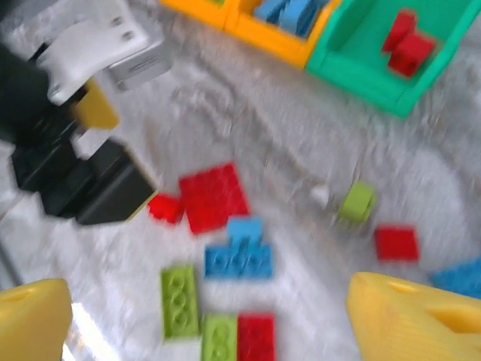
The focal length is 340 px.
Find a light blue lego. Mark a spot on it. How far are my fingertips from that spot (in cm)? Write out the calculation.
Where the fingertips would meet: at (208, 291), depth ~ 9.3 cm
Light blue lego: at (244, 230), depth ~ 31.9 cm
Forward = object depth - fingertip depth = 31.9 - 9.3 = 22.6 cm
Right of the fingertips ~ 3.7 cm
Down from the fingertips ~ 2.8 cm
Total distance = sqrt(forward**2 + right**2 + down**2) = sqrt(22.6**2 + 3.7**2 + 2.8**2) = 23.1 cm
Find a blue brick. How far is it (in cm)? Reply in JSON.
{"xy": [296, 13], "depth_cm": 39.5}
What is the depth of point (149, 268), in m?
0.35
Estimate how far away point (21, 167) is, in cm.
21.4
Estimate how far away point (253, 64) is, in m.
0.45
